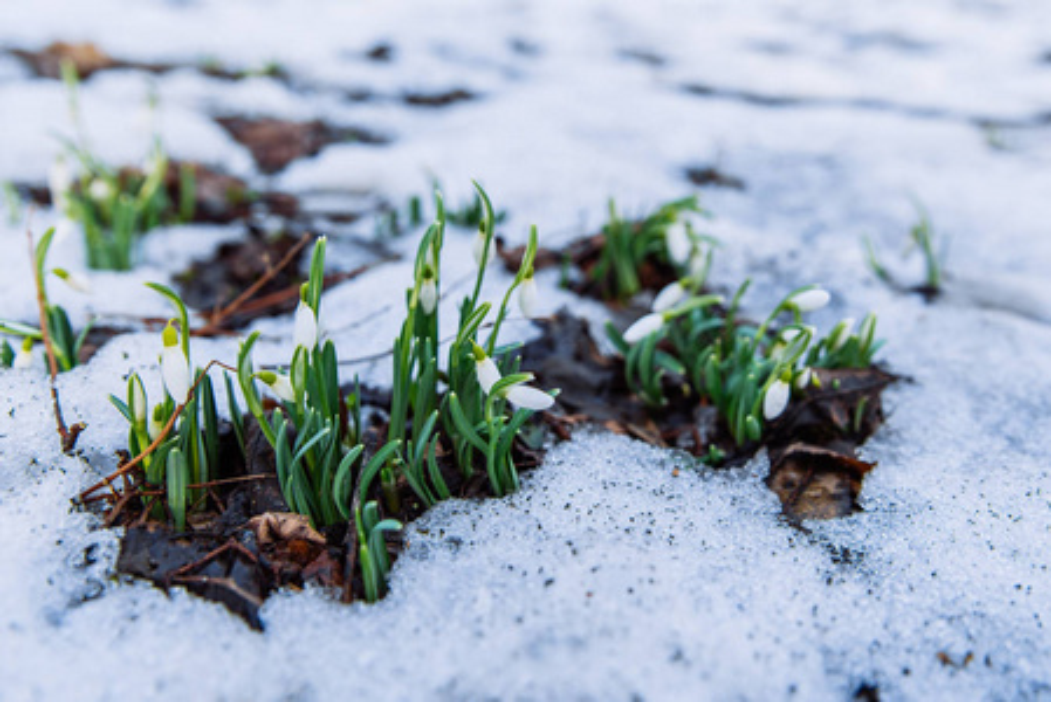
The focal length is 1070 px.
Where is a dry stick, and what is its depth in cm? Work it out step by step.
Location: (50, 356)
Opposite edges: (26, 230), (71, 452)
Apparent span = √((71 − 26)² + (452 − 230)²) = 227 px
Real span ≈ 11.0 cm
Distance = focal length × real span / apparent span = 1070 × 11.0 / 227 = 51.9 cm
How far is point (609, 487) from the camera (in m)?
0.537
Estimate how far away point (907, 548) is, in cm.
50.3
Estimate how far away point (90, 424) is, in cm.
53.5
